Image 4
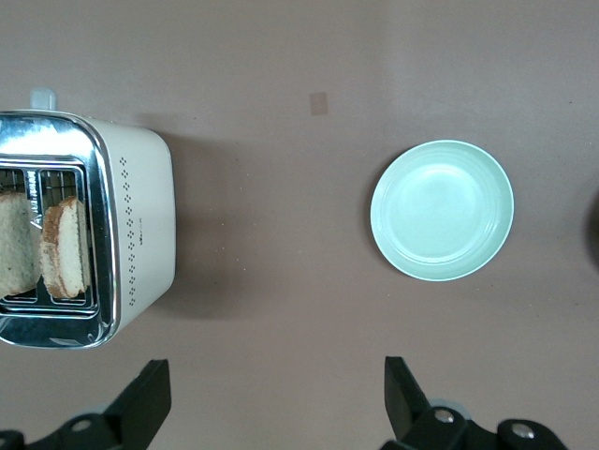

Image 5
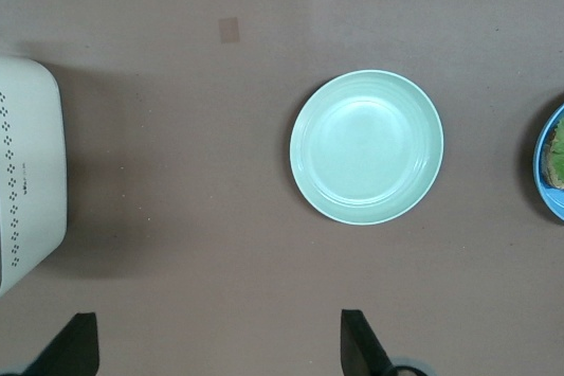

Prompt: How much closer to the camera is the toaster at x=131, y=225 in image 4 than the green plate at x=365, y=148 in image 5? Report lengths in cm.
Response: 13.8

